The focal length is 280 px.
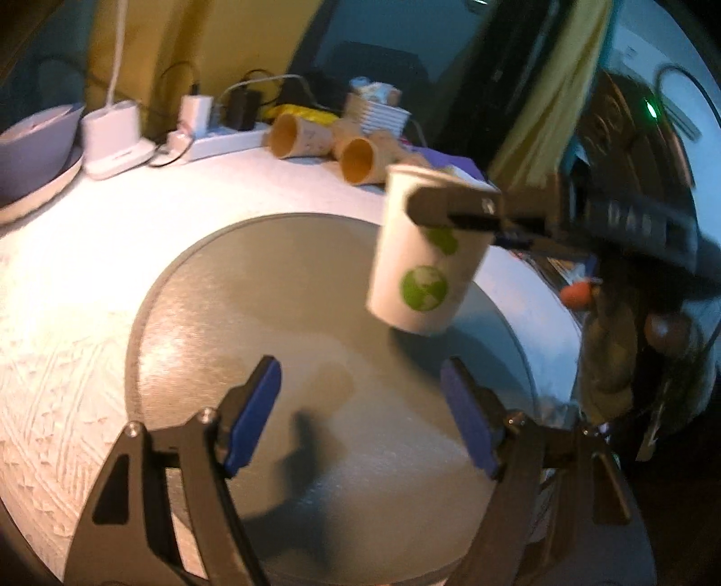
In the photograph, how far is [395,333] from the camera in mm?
197

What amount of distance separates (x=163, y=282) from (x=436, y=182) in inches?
6.97

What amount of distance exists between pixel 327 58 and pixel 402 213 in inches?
21.94

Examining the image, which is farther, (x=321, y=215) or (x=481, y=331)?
(x=321, y=215)

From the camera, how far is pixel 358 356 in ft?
0.56

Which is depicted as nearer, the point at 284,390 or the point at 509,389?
the point at 284,390

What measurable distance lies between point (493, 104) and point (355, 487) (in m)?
1.24

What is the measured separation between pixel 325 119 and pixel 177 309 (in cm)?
41.1

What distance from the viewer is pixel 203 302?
157 millimetres

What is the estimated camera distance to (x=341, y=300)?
202 millimetres

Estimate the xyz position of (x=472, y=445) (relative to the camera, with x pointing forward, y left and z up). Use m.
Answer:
(0.078, -0.038, -0.052)

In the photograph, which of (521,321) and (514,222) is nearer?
(514,222)

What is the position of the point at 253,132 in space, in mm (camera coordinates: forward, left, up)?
(355, 166, 249)

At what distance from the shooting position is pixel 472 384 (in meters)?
0.09

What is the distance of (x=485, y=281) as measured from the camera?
309 millimetres

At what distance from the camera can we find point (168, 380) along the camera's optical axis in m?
0.11

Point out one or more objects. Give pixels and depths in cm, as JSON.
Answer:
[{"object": "round grey mat", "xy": [293, 288], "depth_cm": 19.4}]

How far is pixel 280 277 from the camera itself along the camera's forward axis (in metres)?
0.20
